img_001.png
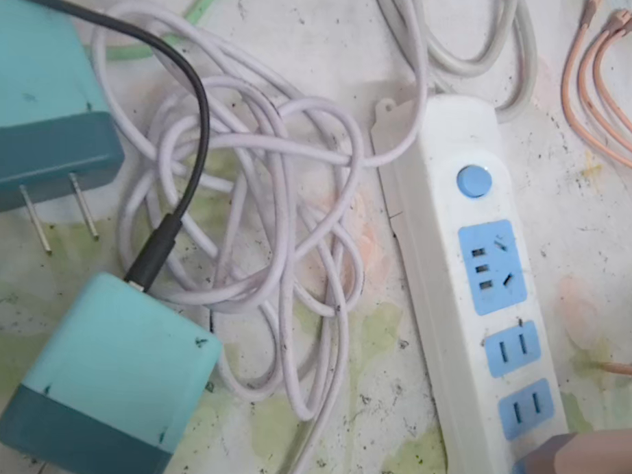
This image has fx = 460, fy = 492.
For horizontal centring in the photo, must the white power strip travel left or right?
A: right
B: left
B
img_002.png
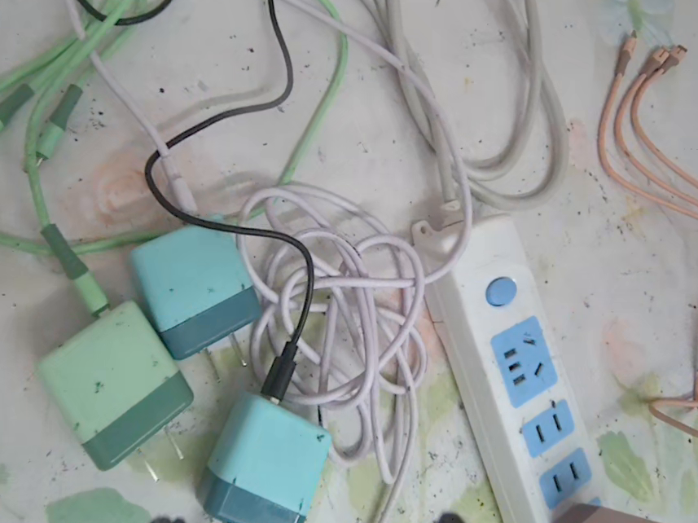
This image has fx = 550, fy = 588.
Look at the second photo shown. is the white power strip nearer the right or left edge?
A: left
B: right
B
